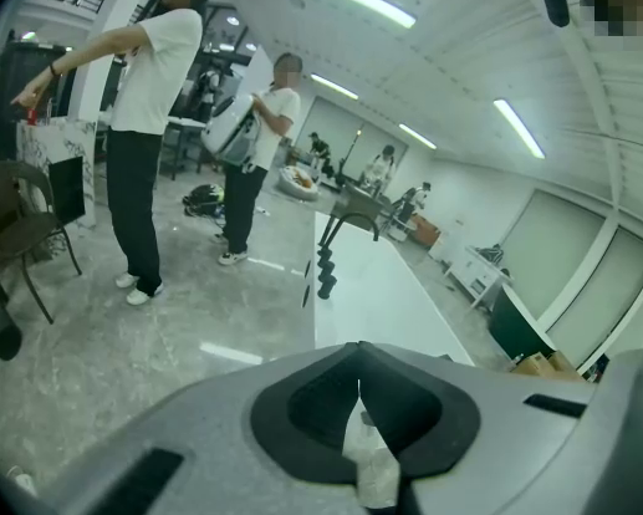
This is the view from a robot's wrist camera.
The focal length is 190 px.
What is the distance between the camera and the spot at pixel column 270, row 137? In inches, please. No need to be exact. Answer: Depth: 45 in.
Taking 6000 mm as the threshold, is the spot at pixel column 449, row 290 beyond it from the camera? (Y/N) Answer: N
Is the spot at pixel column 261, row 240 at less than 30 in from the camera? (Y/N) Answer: N
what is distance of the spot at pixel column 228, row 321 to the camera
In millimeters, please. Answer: 1054 mm from the camera.
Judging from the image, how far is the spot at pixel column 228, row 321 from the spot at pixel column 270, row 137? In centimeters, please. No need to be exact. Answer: About 119 cm.
